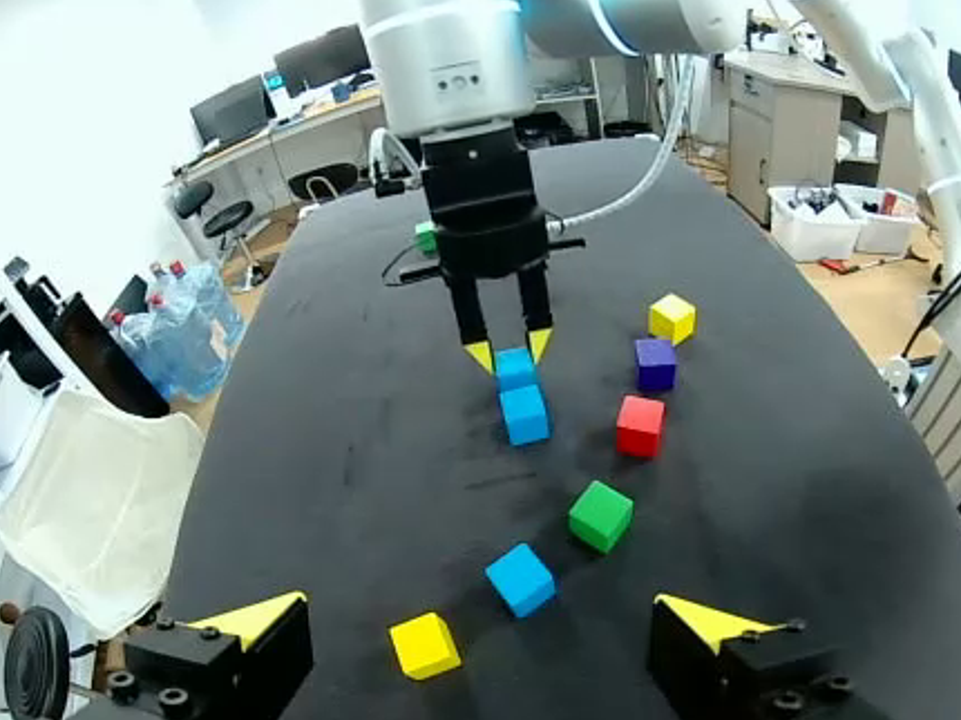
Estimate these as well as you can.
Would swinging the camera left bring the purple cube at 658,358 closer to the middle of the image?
No.
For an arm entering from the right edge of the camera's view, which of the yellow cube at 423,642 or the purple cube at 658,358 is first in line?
The purple cube.
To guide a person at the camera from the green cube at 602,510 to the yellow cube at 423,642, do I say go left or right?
Left.
